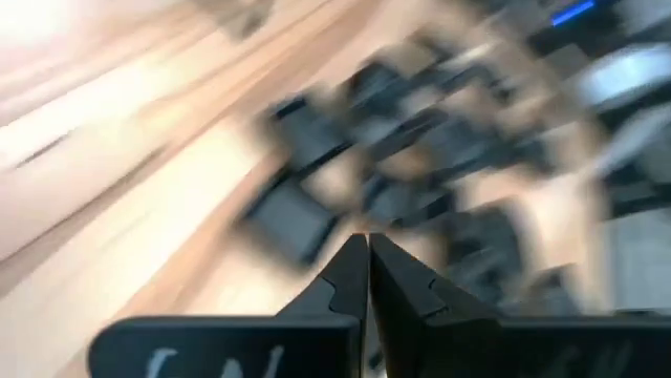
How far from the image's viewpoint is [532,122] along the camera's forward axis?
51.6 centimetres

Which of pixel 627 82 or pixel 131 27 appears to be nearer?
pixel 131 27

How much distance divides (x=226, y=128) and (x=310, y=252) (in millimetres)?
110

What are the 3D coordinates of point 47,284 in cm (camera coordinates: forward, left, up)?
(16.7, 14.4, -4.5)

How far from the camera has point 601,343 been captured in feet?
0.114

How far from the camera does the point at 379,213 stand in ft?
0.943

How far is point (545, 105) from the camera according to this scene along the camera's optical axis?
1.870 feet

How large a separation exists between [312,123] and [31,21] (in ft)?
0.639

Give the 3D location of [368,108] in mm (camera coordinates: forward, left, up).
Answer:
(331, -30, 81)

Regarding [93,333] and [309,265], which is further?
[309,265]

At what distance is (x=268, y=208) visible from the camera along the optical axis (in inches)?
9.53

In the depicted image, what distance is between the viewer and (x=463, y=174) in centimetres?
34.7

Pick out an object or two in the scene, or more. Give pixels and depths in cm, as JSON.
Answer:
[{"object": "mini shaped plates", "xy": [299, 221], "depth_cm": 25.0}]

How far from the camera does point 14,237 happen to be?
16.8cm

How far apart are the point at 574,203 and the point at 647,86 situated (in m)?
0.317

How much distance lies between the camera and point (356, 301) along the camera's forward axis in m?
0.065

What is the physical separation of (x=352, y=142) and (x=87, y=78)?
7.76 inches

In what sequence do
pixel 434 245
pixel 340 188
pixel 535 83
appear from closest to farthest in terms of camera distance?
pixel 340 188 < pixel 434 245 < pixel 535 83
